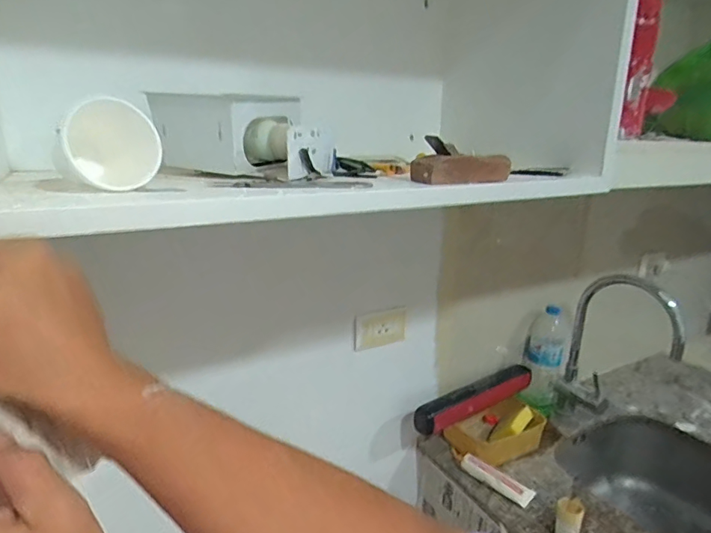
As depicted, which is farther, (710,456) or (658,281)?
(658,281)

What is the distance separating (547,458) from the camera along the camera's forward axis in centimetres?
105.2

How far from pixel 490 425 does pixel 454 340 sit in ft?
0.800

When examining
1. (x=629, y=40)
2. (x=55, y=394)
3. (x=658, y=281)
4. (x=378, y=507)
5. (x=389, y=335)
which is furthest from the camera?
(x=658, y=281)

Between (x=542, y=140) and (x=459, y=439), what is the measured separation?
2.127 ft

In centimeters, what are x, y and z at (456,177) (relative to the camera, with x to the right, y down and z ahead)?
(11.3, -9.9, 53.2)

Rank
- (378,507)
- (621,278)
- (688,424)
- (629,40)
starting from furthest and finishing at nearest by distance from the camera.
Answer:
1. (688,424)
2. (621,278)
3. (629,40)
4. (378,507)

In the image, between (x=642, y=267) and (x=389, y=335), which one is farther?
(x=642, y=267)

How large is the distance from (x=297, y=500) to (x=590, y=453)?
1.312 metres

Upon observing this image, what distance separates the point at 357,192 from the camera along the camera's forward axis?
0.457 meters

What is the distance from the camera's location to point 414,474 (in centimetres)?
111.3

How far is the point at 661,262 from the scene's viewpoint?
4.911ft

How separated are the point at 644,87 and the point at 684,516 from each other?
3.540 ft

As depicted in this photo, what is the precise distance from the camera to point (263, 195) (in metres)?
0.415

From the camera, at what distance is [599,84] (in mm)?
618

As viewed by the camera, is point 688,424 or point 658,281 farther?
point 658,281

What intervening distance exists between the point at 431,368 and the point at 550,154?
1.727ft

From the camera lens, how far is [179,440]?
27.3 cm

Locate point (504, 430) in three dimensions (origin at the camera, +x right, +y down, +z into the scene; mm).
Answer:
(340, 374, 1088)

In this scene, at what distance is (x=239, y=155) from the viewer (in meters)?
0.526

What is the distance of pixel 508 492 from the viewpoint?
0.941m

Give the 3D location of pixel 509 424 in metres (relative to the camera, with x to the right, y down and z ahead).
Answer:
(0.354, 0.363, 1.102)

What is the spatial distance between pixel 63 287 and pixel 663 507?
148.9 centimetres
